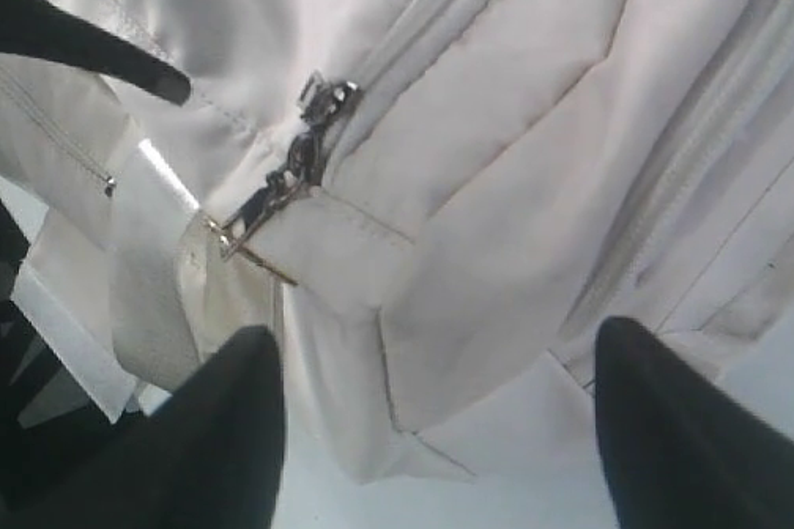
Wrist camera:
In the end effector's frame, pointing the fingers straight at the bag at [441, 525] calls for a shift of 0.7 cm to the right and 16.7 cm down.
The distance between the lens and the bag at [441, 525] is 31.3 cm.
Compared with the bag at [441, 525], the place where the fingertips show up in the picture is higher.
